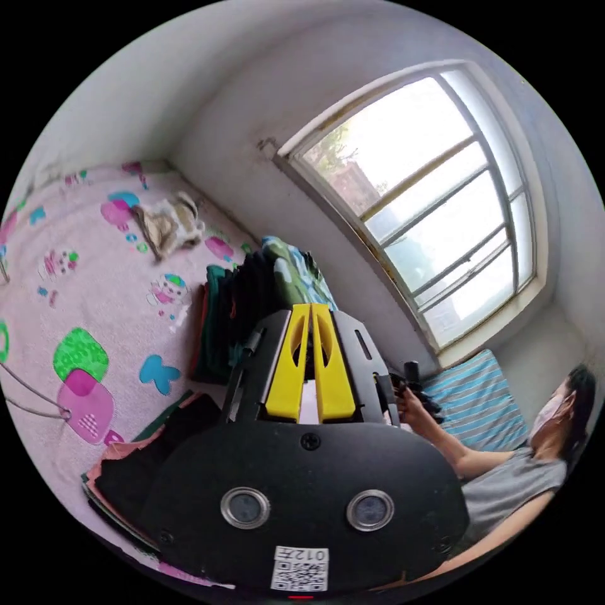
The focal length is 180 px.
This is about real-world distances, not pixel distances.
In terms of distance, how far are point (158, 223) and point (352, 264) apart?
3.435 ft

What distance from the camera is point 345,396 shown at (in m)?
0.066

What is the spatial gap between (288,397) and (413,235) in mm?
1497

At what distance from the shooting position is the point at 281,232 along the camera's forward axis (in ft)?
3.255

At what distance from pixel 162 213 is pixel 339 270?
100.4cm

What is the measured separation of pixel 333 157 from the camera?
0.892 metres

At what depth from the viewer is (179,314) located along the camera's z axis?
17.13 inches

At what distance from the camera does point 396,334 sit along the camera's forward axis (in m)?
1.416

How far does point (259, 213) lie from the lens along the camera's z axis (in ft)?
3.041

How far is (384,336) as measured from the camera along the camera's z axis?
143.9 centimetres

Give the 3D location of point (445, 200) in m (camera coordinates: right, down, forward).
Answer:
(1.058, -0.806, 0.928)

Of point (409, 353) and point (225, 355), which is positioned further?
point (409, 353)

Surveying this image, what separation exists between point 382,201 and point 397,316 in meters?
0.867

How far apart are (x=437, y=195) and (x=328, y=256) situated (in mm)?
995

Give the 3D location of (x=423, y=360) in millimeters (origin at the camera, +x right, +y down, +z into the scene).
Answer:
(1289, 565, 1612)

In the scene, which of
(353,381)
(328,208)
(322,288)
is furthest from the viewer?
(328,208)

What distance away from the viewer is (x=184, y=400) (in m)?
0.284

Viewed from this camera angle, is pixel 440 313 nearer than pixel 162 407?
No

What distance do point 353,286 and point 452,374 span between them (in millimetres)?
1692

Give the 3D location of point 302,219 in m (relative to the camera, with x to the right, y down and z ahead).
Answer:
(-0.009, -0.500, 0.940)

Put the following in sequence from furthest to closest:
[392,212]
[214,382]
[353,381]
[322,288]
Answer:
[392,212] → [322,288] → [214,382] → [353,381]

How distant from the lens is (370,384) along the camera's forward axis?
2.73 inches

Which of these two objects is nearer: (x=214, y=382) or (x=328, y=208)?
(x=214, y=382)
